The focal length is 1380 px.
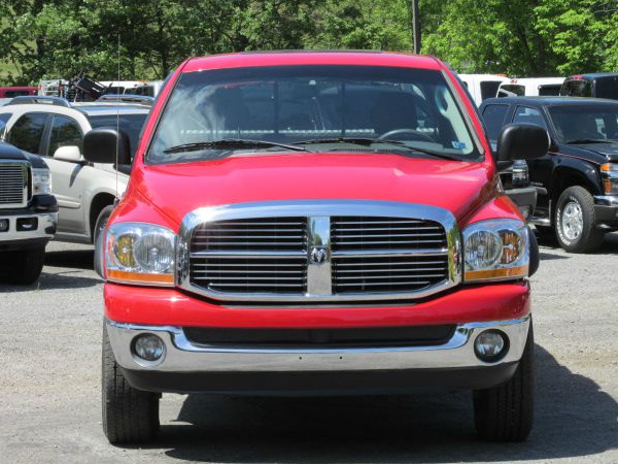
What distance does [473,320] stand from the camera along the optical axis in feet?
18.7

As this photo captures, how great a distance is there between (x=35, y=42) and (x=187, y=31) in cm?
602

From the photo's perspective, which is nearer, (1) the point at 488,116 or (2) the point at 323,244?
(2) the point at 323,244

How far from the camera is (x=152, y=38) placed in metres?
52.6

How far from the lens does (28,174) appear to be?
43.4 feet

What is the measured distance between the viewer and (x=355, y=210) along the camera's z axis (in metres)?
5.69

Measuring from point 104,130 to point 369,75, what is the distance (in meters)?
1.43

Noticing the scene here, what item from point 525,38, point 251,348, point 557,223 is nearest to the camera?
point 251,348

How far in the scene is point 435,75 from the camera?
725cm

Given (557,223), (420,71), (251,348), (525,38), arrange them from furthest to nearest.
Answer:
1. (525,38)
2. (557,223)
3. (420,71)
4. (251,348)

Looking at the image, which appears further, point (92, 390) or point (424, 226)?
point (92, 390)

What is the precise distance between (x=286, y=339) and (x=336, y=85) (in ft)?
6.13

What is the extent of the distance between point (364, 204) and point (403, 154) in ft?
3.03

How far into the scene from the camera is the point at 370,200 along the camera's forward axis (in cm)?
574

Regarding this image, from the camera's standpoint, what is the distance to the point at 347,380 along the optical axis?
18.6 feet

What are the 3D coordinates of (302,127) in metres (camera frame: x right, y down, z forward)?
(-0.03, -0.52, 6.83)

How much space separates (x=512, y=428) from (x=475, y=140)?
149 centimetres

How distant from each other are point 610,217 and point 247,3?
1492 inches

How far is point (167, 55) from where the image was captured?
5326 cm

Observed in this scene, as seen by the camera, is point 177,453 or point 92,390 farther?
point 92,390

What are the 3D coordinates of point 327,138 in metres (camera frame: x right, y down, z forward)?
(0.09, -0.46, 6.74)

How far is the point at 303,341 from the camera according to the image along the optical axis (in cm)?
567

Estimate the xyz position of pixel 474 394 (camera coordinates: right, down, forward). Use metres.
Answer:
(0.75, 0.74, 6.27)
